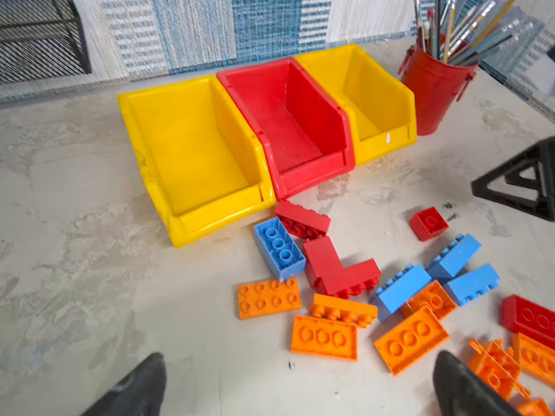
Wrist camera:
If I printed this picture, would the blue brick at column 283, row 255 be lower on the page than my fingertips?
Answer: nope
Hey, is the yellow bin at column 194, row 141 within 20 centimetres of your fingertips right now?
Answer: nope
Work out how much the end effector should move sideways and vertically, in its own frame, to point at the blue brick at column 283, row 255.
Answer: left 1.4 centimetres, then down 9.0 centimetres
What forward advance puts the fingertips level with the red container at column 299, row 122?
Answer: 38.1 centimetres
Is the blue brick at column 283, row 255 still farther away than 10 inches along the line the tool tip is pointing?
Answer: nope
